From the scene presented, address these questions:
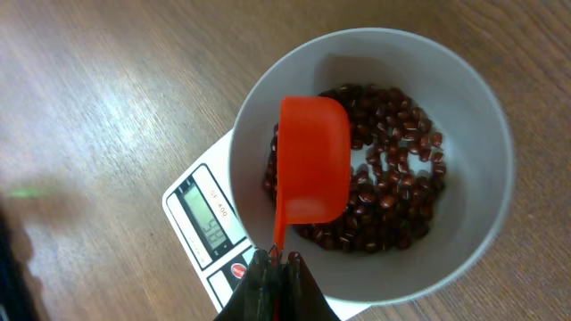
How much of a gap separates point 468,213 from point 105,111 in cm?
32.8

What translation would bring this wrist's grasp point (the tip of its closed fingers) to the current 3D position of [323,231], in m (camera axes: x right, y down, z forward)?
(0.023, 0.005, 0.066)

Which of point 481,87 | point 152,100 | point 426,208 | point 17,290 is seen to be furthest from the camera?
point 17,290

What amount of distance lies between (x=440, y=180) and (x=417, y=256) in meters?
0.042

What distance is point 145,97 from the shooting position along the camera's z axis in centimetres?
28.3

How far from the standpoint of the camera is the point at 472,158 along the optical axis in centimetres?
13.2

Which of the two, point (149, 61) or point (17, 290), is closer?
point (149, 61)

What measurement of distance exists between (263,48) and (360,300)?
202mm

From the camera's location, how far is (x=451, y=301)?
0.600 feet

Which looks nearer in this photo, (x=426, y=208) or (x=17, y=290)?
(x=426, y=208)

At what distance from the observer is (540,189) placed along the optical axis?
173 millimetres

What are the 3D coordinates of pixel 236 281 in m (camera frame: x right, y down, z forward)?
(-0.034, 0.090, 0.214)

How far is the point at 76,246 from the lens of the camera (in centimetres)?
30.1

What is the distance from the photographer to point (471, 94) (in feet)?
0.387

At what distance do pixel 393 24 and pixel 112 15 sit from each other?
0.286 meters

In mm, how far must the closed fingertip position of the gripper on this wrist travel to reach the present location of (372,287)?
57

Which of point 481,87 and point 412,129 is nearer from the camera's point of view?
point 481,87

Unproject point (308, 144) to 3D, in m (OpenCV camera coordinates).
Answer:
(0.009, -0.006, 0.106)

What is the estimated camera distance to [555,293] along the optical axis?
167mm

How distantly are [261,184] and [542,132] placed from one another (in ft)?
0.568

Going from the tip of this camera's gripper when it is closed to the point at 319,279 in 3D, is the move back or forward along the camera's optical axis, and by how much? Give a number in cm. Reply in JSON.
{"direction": "forward", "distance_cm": 4.0}

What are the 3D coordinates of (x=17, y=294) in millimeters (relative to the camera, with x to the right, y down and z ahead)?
(-298, 151, 323)

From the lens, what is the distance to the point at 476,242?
0.364 ft

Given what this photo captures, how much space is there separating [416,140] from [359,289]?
0.270ft

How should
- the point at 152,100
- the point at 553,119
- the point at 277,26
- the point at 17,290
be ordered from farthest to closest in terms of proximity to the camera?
the point at 17,290, the point at 152,100, the point at 277,26, the point at 553,119

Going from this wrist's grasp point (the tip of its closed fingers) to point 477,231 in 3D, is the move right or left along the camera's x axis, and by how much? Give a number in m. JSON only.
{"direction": "right", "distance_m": 0.078}

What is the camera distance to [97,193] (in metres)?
0.296
